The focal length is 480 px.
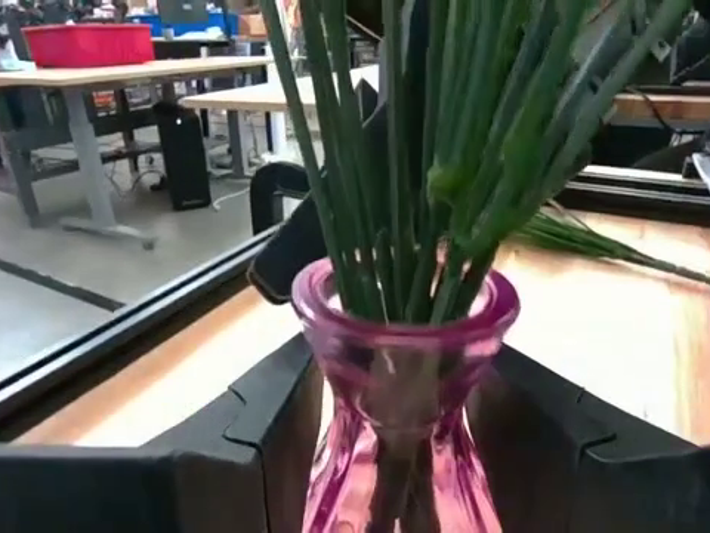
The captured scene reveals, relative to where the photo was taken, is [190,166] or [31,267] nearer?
[31,267]

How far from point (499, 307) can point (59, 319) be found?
7.111ft

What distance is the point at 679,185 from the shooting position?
449 mm

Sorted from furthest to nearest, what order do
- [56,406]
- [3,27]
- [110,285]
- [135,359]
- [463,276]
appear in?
1. [3,27]
2. [110,285]
3. [135,359]
4. [56,406]
5. [463,276]

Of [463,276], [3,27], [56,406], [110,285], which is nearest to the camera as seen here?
[463,276]

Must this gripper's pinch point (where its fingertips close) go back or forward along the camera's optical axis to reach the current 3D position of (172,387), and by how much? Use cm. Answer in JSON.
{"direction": "forward", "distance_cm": 11.5}

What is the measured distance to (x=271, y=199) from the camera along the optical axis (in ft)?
1.403

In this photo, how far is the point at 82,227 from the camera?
105.63 inches

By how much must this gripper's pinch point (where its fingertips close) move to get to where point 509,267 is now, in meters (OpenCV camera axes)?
(0.098, -0.019, 0.227)

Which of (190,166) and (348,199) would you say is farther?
(190,166)

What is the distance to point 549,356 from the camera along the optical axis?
9.69 inches

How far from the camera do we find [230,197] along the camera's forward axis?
3284mm

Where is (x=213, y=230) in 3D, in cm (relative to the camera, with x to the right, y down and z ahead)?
(-80.9, -20.7, 274.0)

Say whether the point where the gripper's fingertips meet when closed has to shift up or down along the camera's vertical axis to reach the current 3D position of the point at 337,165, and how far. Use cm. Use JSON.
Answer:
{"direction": "up", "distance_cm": 3.7}

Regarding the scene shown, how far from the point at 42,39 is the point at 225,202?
1.299 meters

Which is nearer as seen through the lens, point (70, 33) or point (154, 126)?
point (70, 33)

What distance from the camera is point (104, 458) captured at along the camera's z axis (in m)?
0.034

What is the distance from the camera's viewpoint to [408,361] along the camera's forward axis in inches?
3.01

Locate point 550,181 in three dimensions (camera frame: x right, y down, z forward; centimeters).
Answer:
(3.0, -1.3, 7.3)

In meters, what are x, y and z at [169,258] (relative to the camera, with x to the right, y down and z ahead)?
(-0.933, -0.040, 2.400)

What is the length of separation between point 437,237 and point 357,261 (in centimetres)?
1.4

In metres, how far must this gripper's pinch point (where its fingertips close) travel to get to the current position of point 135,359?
0.183

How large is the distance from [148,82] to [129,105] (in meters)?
0.986

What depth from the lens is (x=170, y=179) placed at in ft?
10.027

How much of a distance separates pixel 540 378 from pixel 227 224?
2.858 meters

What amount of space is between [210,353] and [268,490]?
0.202 m

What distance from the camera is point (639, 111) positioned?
1.225 meters
